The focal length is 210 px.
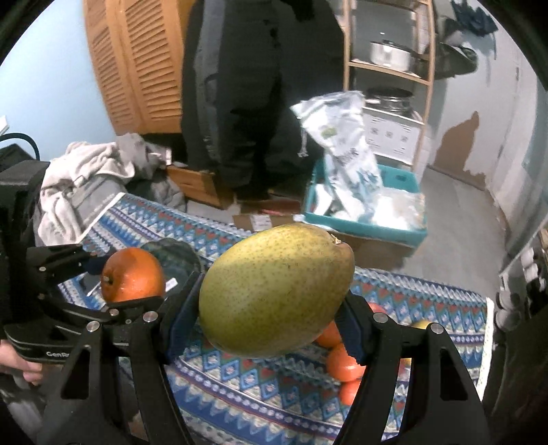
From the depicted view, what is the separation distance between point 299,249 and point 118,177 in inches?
31.06

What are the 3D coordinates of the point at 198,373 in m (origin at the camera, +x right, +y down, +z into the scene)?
(-0.107, 0.245, 0.263)

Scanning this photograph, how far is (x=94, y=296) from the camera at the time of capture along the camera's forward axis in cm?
37.9

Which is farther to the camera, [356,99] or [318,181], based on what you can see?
[318,181]

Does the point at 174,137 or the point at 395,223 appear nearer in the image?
the point at 395,223

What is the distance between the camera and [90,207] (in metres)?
0.551

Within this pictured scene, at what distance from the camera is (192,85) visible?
21.14 inches

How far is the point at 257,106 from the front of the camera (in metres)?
0.500

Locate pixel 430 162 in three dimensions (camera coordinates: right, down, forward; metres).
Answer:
(1.257, -0.445, 1.195)

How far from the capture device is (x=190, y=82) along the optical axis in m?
0.534

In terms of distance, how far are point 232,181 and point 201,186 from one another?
1.242 ft

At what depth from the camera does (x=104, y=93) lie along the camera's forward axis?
78.2 centimetres

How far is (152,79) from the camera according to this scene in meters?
0.630

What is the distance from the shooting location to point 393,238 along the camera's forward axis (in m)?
0.478

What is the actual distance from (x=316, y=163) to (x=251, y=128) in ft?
0.748

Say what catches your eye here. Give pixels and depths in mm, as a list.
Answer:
- green mango [276,291]: 73 mm
- wooden shelf [387,70]: 454 mm
- orange [133,275]: 137 mm

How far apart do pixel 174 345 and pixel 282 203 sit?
0.833 m

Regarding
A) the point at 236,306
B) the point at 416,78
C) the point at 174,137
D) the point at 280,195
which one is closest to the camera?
the point at 236,306
